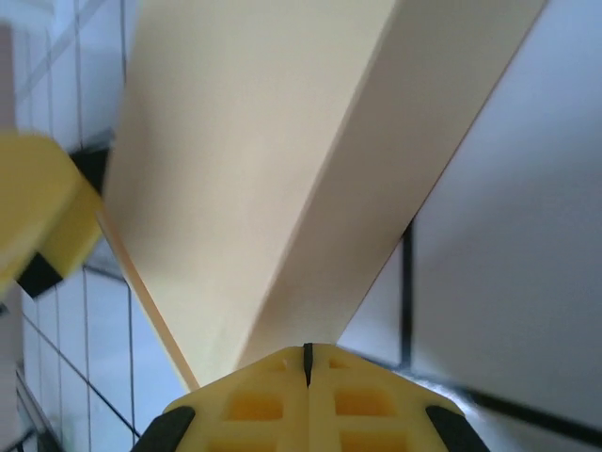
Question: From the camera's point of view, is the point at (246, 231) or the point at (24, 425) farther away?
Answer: the point at (24, 425)

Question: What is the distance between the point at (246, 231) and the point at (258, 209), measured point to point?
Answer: 0.3 inches

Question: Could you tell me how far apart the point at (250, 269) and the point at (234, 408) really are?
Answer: 1.2 inches

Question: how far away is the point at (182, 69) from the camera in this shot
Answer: 4.3 inches

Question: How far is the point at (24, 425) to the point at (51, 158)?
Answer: 25.4 inches

